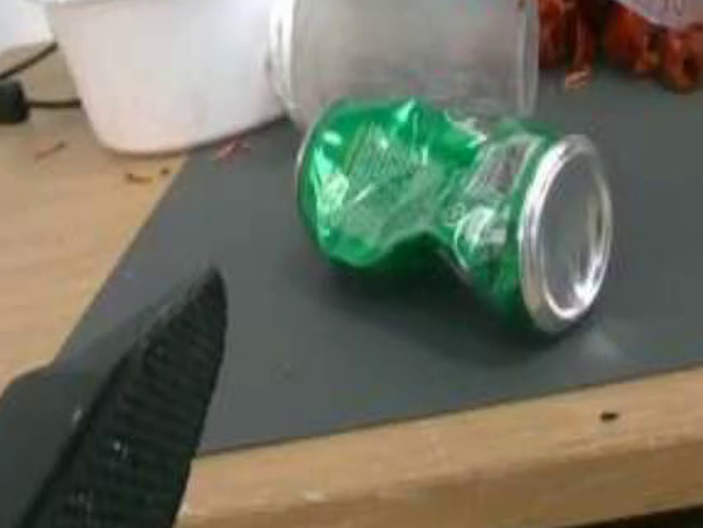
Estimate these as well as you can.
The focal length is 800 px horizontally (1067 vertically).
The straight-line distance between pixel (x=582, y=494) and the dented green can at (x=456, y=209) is 90 millimeters.
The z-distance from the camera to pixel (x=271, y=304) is 363 millimeters.
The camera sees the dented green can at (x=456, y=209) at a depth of 294 millimeters.
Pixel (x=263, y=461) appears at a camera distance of 286 millimeters.
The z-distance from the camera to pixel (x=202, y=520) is 274 millimeters.
